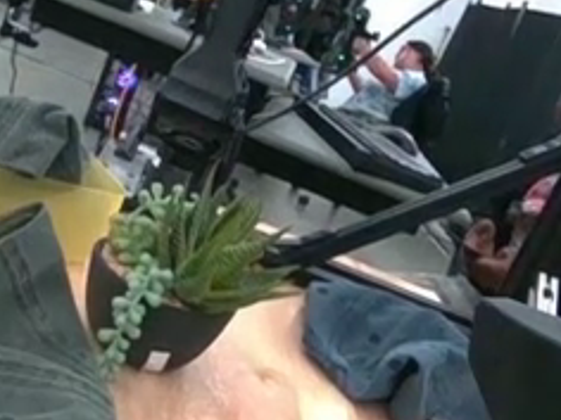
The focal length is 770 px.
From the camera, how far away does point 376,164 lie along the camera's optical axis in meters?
1.21

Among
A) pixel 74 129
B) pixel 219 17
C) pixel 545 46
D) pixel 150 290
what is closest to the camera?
pixel 150 290

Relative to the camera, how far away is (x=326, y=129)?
1374 millimetres

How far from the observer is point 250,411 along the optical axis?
509 mm

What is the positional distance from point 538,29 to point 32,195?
17.296 ft

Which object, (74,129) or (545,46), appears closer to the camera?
(74,129)

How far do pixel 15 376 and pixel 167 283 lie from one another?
115 mm

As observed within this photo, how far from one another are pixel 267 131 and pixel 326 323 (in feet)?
2.00

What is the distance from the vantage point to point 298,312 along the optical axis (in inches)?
28.17

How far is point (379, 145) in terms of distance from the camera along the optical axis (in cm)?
132.6

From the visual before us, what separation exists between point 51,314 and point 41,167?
0.14 meters

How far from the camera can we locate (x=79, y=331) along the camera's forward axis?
429 mm

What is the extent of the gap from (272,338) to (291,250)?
16.8cm

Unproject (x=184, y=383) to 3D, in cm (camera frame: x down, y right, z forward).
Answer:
(11.4, -6.4, 50.4)

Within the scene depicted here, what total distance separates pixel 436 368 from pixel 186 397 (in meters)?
0.20

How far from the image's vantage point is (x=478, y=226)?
1796mm

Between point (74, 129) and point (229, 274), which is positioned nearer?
point (229, 274)

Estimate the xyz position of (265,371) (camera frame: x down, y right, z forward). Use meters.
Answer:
(0.118, -0.014, 0.574)

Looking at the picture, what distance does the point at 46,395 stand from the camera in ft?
1.21

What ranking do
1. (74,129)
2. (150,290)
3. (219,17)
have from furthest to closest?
(219,17), (74,129), (150,290)

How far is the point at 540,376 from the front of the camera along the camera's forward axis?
3.80 inches

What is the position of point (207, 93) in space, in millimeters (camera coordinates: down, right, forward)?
(-112, -72, 741)

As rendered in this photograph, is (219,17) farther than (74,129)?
Yes
